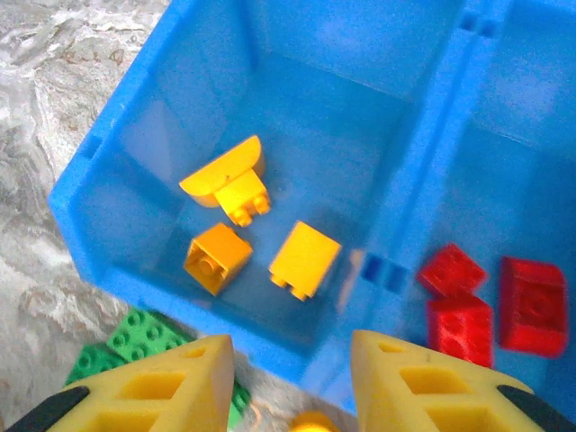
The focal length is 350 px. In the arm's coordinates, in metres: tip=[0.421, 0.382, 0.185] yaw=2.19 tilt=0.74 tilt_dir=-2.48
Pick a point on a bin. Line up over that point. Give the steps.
Bin: at (126, 162)
Where the gripper would land: (302, 334)
Gap right in the image ≈ -0.093 m
Gap up in the image ≈ 0.095 m
Image right, in the arm's axes = (cos(yaw), sin(yaw)) = (cos(2.19), sin(2.19)) = (-0.580, 0.814)
Image up, in the arm's axes = (-sin(yaw), cos(yaw)) = (-0.814, -0.580)
Move = gap right × image right + gap up × image up = -0.093 × (-0.580, 0.814) + 0.095 × (-0.814, -0.580) = (-0.023, -0.131) m
Goal = tip + move = (0.421, 0.382) + (-0.023, -0.131) = (0.398, 0.251) m
Distance to move = √((-0.023)² + (-0.131)²) = 0.133 m
Lined up already (within 0.02 m)? 0.133 ≥ 0.02, so no
